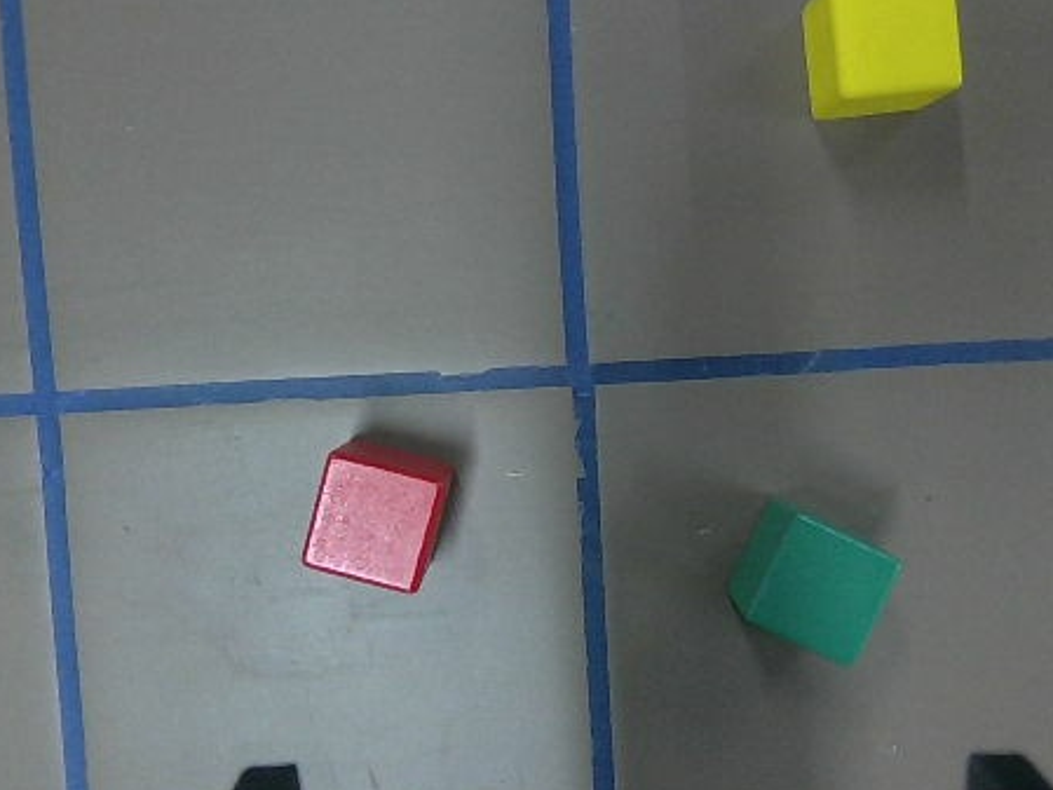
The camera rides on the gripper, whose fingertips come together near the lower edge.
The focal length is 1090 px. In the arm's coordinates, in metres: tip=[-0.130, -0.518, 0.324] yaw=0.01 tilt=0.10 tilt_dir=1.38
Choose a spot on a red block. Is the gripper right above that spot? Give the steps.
Red block: at (381, 505)
Where the gripper would land: (562, 508)
Error right in the picture ≈ -0.074 m
Error up in the picture ≈ 0.010 m
Picture right, in the arm's axes = (cos(yaw), sin(yaw)) = (cos(0.01), sin(0.01)) = (1.000, 0.010)
Picture up, in the arm's axes = (-sin(yaw), cos(yaw)) = (-0.010, 1.000)
Move = error right × picture right + error up × picture up = -0.074 × (1.000, 0.010) + 0.010 × (-0.010, 1.000) = (-0.074, 0.009) m
Target = tip + move = (-0.130, -0.518) + (-0.074, 0.009) = (-0.204, -0.509) m
Distance to move = √((-0.074)² + 0.009²) = 0.075 m
Lined up (within 0.02 m)? 0.075 ≥ 0.02, so no
